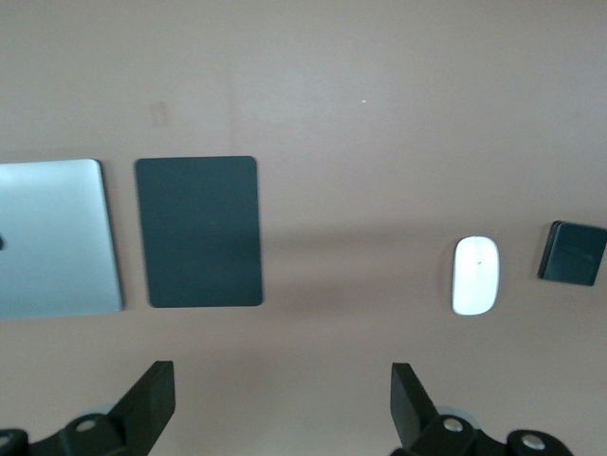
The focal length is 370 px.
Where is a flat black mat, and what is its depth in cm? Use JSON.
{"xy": [200, 232], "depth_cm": 50.1}
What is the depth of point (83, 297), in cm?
50.8
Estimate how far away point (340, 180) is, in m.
0.49
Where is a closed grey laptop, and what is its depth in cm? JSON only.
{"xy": [58, 237], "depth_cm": 49.1}
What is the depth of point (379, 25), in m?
0.46
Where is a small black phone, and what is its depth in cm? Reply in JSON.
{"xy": [573, 254], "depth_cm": 50.4}
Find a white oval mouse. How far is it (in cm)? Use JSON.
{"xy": [474, 275], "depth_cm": 49.8}
